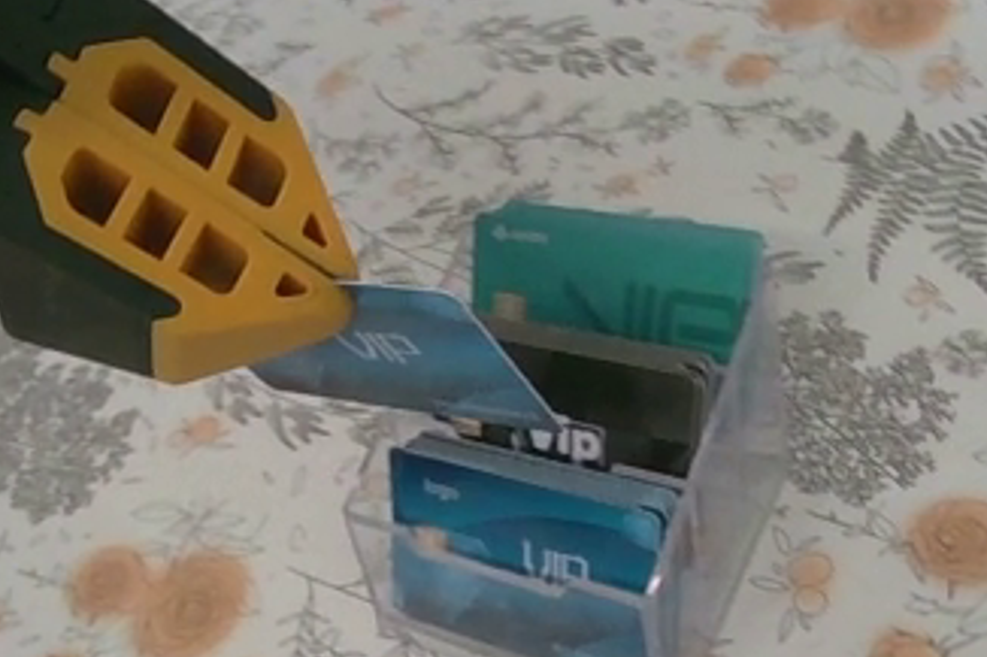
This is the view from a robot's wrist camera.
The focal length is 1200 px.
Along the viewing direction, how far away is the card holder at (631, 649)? 31.7 centimetres
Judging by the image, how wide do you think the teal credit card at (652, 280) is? 3.2 centimetres
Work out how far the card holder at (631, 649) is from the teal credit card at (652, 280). 10.3 centimetres
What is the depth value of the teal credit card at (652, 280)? 33.5 centimetres
